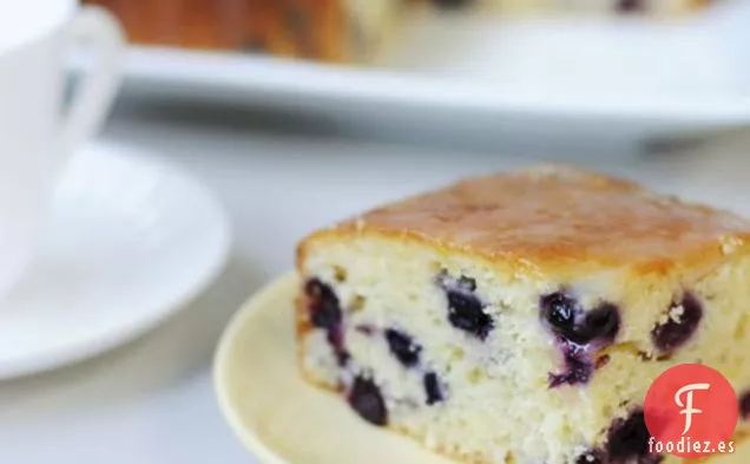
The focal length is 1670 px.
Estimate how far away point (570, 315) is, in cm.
37.0
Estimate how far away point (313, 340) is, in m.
0.427
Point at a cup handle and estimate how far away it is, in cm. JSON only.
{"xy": [96, 78], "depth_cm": 48.1}
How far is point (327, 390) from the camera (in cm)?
42.3
